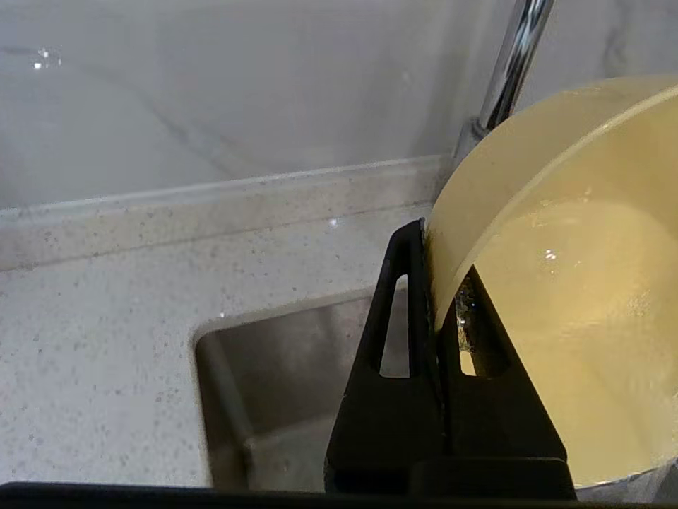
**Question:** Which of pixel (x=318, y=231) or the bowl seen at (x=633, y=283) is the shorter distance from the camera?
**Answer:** the bowl seen at (x=633, y=283)

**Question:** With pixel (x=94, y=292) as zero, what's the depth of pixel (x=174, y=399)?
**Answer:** -6.0 cm

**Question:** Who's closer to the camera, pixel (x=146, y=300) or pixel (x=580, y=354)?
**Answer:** pixel (x=580, y=354)

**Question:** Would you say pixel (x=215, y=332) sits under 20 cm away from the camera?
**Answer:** no

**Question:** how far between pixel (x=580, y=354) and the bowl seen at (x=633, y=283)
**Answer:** 3.2 cm

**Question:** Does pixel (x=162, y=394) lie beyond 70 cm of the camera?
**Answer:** no

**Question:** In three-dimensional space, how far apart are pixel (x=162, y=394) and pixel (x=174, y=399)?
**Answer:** 0.9 cm

